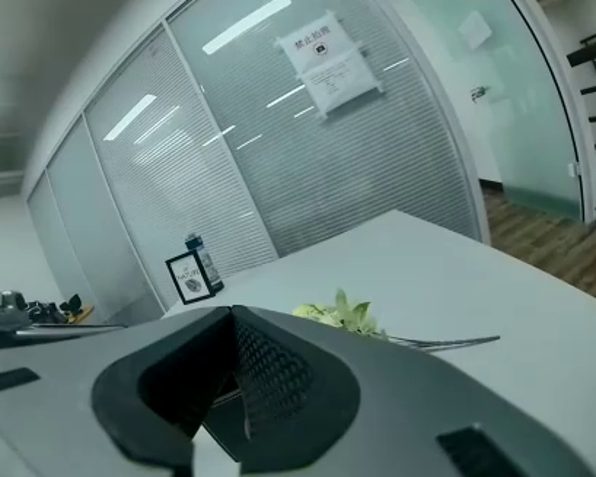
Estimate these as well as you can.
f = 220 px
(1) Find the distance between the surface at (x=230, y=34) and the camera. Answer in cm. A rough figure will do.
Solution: 87
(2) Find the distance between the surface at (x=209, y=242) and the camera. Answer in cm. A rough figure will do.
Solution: 131
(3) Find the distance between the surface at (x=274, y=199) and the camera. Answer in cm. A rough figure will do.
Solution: 117
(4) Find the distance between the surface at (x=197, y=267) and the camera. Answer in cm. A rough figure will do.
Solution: 80
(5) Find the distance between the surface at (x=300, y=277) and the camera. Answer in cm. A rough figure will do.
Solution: 71
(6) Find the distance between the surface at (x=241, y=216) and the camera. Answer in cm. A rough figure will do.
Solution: 122
